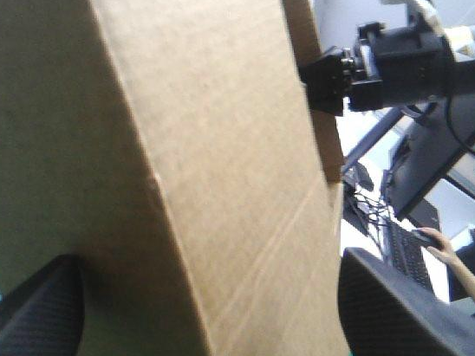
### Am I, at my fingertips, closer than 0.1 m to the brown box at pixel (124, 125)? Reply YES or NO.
YES

